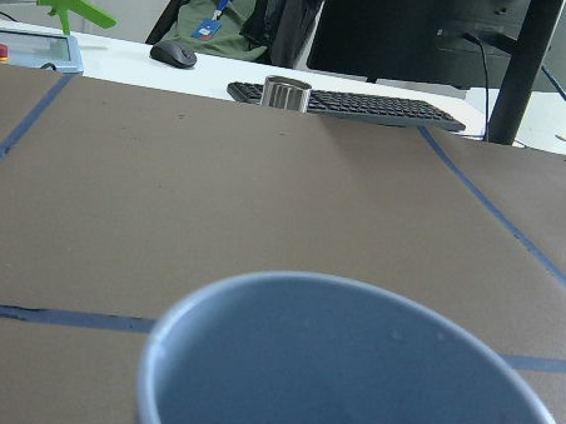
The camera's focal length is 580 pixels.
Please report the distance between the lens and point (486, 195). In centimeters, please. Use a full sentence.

The distance from the camera to point (486, 195) is 54 centimeters.

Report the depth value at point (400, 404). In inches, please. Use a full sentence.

The estimated depth of point (400, 404) from the camera is 6 inches.

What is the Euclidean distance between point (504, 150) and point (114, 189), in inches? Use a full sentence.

In the real scene, point (504, 150) and point (114, 189) are separated by 19 inches, point to point.

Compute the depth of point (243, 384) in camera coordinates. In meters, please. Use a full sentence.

In camera coordinates, point (243, 384) has a depth of 0.14 meters.

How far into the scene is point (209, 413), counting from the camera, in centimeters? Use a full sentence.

Measured from the camera, point (209, 413) is 14 centimeters away.

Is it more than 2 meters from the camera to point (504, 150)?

no

